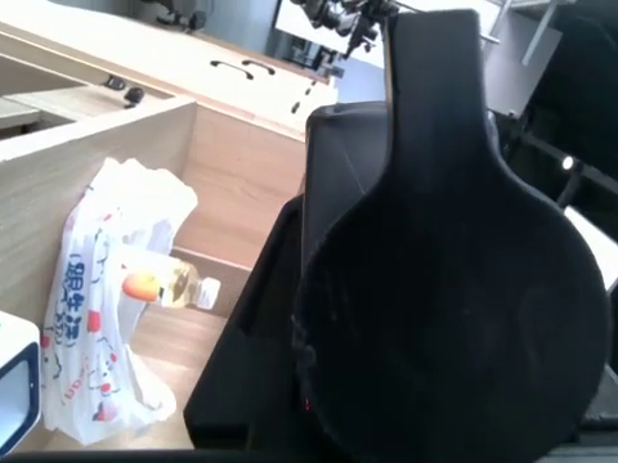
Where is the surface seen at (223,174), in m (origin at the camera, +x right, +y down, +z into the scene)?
(-0.181, -0.124, 0.918)

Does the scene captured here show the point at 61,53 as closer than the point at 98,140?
No

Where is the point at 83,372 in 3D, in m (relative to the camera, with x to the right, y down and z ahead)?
(-0.268, 0.168, 0.517)

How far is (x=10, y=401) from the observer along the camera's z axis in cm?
37.6

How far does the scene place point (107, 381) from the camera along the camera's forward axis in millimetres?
532

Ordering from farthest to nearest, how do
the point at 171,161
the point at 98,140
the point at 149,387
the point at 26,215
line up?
the point at 171,161 > the point at 149,387 > the point at 98,140 > the point at 26,215

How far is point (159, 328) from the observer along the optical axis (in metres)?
0.946

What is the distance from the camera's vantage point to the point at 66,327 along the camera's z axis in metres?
0.498

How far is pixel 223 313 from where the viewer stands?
1012 millimetres

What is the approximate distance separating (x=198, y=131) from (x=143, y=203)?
0.405m

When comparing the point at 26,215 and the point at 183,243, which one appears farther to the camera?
the point at 183,243

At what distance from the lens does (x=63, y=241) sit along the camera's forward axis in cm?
48.1

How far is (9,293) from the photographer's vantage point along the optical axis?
0.436 metres

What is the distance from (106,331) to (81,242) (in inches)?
4.36

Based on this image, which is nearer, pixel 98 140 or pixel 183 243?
pixel 98 140

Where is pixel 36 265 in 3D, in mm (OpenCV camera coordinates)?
(-290, 36, 468)

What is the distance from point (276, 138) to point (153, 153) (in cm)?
26.3

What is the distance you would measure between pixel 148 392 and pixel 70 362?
170mm

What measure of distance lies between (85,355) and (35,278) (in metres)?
0.108

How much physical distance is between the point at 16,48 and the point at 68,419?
70.2 cm

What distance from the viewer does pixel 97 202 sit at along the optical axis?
0.491 metres

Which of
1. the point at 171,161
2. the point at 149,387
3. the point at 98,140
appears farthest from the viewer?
the point at 171,161

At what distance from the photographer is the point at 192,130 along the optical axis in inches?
34.76
